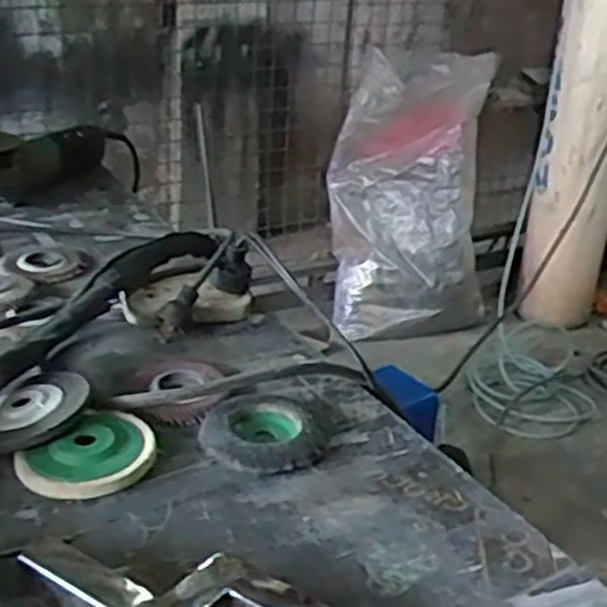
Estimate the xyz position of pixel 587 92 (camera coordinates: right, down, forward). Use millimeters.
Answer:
(724, -538, 2237)

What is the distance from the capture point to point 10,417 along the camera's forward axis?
1.964ft

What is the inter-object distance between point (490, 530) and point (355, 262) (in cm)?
192.2

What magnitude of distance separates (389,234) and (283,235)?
50.1 cm

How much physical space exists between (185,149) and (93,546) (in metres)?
1.955

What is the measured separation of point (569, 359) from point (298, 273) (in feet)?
2.620

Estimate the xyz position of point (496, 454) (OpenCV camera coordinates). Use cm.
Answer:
(42.5, 33.4, 188.0)

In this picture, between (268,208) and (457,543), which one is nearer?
(457,543)

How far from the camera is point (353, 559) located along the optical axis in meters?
0.516

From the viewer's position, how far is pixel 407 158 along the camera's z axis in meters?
2.345

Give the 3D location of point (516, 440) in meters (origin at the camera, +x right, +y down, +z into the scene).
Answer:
(0.490, 0.316, 1.965)

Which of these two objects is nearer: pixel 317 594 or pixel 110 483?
pixel 317 594

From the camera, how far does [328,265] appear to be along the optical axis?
2544mm

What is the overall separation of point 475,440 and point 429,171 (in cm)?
78.9

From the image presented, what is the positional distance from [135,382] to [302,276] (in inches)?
72.76

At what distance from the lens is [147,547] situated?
0.518 meters

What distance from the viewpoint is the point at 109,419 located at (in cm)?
61.6

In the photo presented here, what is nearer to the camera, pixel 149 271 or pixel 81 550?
pixel 81 550

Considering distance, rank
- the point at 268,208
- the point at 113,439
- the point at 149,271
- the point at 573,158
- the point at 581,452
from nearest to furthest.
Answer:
the point at 113,439
the point at 149,271
the point at 581,452
the point at 573,158
the point at 268,208

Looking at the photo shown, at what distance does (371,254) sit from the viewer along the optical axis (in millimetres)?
2425

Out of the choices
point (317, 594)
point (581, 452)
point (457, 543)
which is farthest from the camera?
point (581, 452)

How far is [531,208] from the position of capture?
2.355 meters

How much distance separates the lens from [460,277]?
7.929 feet
